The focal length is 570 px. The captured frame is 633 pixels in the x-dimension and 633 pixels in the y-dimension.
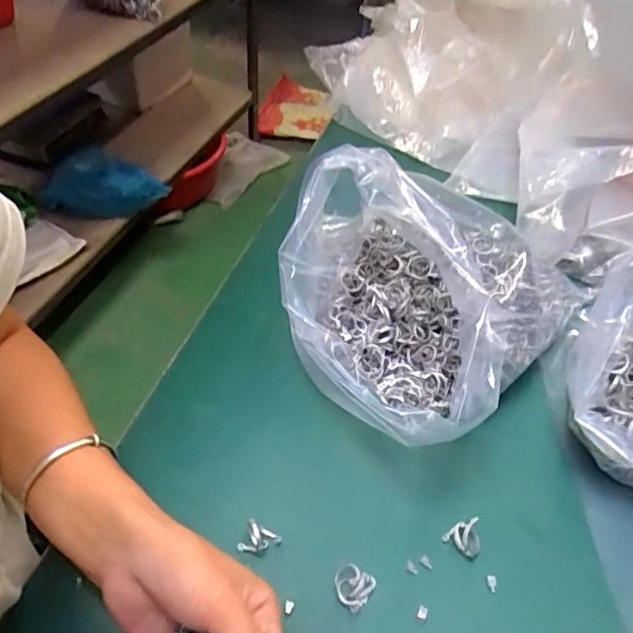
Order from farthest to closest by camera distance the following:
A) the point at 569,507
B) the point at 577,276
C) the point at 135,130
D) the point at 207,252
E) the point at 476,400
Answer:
the point at 135,130
the point at 207,252
the point at 577,276
the point at 569,507
the point at 476,400

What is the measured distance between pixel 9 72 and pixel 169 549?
1445 millimetres

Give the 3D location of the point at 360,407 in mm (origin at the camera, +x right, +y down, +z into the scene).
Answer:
(31, 65, 405)

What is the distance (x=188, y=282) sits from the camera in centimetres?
150.5

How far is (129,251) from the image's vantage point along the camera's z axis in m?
1.480

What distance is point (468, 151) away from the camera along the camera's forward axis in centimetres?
72.8

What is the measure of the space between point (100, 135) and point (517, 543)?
165.6 cm

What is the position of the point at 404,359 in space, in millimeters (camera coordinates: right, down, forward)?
(76, 36, 491)

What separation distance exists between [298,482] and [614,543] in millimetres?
235

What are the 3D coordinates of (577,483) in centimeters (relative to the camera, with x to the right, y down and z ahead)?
(20.3, 13.0, 44.6)

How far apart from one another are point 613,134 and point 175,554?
25.51 inches

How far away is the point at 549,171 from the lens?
0.591m

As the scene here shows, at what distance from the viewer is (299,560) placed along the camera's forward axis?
0.390 metres

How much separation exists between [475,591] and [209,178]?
1590mm

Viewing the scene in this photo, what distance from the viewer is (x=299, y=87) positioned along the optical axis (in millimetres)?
2535

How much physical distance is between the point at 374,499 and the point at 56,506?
21.5cm

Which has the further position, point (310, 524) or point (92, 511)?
point (310, 524)

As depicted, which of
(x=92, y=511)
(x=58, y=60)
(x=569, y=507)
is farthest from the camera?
(x=58, y=60)

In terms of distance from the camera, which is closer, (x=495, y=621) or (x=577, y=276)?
(x=495, y=621)

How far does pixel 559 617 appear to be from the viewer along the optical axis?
380 millimetres

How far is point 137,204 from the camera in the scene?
54.50 inches

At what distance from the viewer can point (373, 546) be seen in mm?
399
